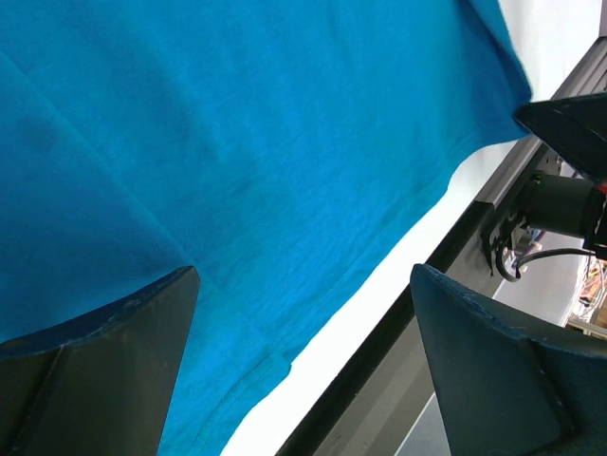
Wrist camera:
<question>How do the spot at pixel x=479, y=257 and the spot at pixel x=297, y=85 compare, which is closer to the camera?</question>
<answer>I'd say the spot at pixel x=297, y=85.</answer>
<question>Of the spot at pixel x=547, y=281 and the spot at pixel x=263, y=174, which one is farther from the camera?</question>
<answer>The spot at pixel x=547, y=281 sits farther back.</answer>
<question>Guess how far the spot at pixel x=328, y=112 is from the lens. Round it.</question>
<answer>20 cm.</answer>
